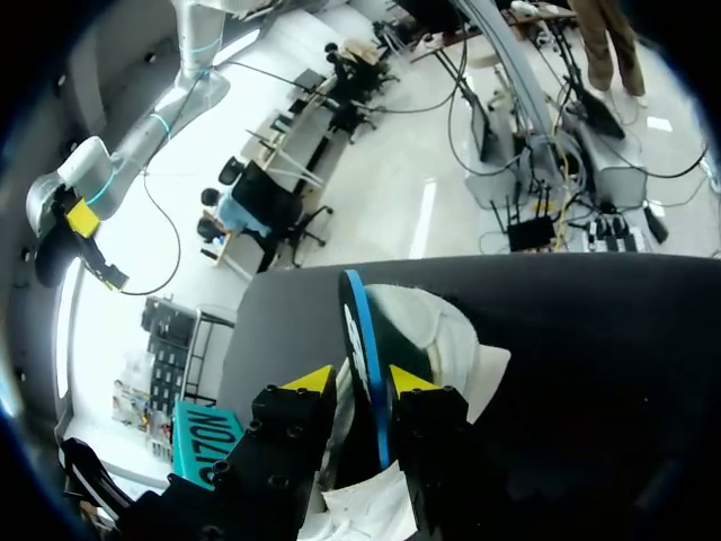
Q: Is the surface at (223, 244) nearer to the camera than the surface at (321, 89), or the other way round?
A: the surface at (223, 244)
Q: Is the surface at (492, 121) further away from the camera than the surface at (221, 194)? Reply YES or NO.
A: NO
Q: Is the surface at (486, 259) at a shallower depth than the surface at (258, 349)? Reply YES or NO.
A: YES
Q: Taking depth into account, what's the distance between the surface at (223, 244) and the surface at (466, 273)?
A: 238.2 cm
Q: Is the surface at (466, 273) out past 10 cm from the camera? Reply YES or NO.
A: YES
